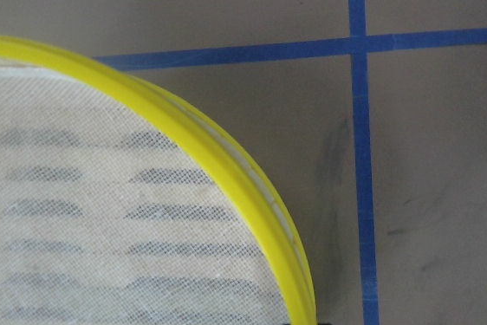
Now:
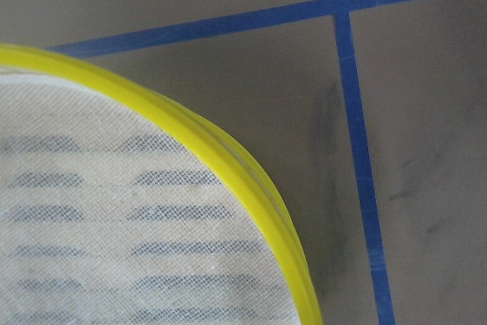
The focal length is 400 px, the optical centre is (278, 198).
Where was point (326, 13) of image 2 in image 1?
[345, 52]
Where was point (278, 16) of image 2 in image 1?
[299, 50]
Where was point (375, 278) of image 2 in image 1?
[366, 308]
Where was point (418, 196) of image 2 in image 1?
[416, 234]
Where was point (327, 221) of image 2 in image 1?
[325, 248]
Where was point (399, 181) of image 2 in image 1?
[398, 218]
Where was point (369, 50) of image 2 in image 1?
[383, 91]
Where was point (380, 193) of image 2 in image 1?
[379, 228]
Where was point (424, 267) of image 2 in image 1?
[414, 303]
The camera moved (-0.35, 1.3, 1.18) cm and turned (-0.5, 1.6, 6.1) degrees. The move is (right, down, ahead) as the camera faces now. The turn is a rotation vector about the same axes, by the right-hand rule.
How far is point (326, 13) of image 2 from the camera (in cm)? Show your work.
Same point in image 1: (345, 52)
Lens distortion: small
Corrected for the turn = (345, 52) rotated by (0.5, -1.6, -6.1) degrees = (318, 43)
Shift in y = 43 − 13 = 30 px
Pixels from centre = 43 − 198 = -155 px
Depth = (focal length × move down − pixels from centre × move ahead) ÷ shift = (400 × 1.3 − (-155) × 1.18) ÷ 30 = (520 − (-182.9)) ÷ 30 = 702.9 ÷ 30 = 23.4 cm
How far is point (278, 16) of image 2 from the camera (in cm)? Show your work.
Same point in image 1: (299, 50)
Lens distortion: small
Corrected for the turn = (299, 50) rotated by (0.5, -1.6, -6.1) degrees = (272, 45)
Shift in y = 45 − 16 = 29 px
Pixels from centre = 45 − 198 = -153 px
Depth = (focal length × move down − pixels from centre × move ahead) ÷ shift = (400 × 1.3 − (-153) × 1.18) ÷ 29 = (520 − (-180.54)) ÷ 29 = 700.54 ÷ 29 = 24.2 cm
